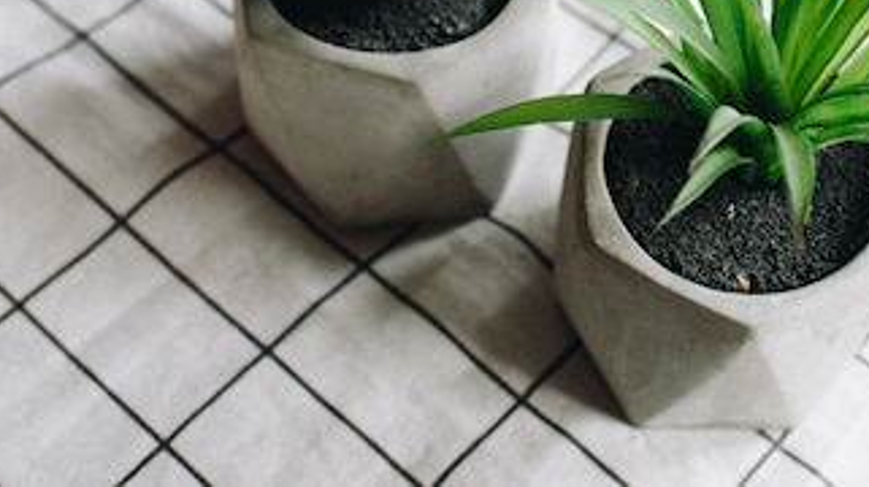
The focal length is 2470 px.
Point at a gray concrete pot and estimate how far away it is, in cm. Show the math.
Pixel: (699, 323)
Opposite edges: (556, 252), (848, 361)
Size in the image = √((848 - 556)² + (361 - 252)²) = 312 px
True size ≈ 7.5 cm
Depth = focal length · true size / size in the image = 2470 · 7.5 / 312 = 59.4 cm
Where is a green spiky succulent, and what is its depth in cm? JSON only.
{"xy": [783, 20], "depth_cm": 57.9}
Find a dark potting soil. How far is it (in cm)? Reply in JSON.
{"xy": [743, 212], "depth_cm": 59.3}
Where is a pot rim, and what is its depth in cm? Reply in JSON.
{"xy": [713, 296], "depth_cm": 57.6}
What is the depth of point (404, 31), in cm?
61.0
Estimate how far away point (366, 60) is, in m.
0.60
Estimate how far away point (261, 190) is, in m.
0.67
